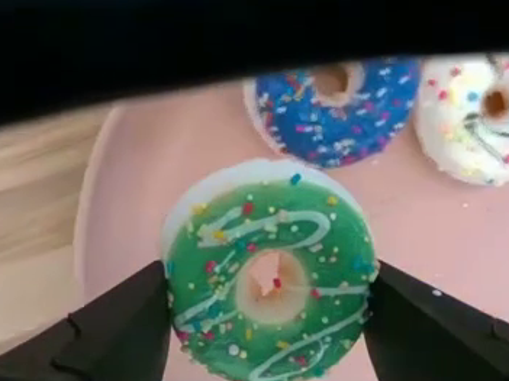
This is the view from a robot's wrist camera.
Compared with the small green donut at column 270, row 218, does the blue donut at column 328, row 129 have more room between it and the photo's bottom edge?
yes
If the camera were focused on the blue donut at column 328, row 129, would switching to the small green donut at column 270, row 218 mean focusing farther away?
no
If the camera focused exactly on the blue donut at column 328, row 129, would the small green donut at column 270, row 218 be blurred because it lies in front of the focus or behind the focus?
in front of the focus
